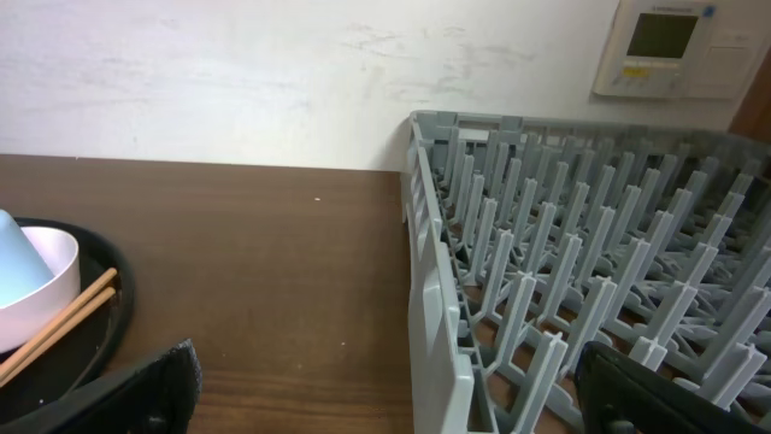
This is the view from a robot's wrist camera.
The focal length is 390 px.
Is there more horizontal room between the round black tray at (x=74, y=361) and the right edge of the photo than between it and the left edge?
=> yes
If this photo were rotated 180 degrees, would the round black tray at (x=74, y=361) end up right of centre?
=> yes
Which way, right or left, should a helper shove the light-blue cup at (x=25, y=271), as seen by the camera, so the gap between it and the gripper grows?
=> left
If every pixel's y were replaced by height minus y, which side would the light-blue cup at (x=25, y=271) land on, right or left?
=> left
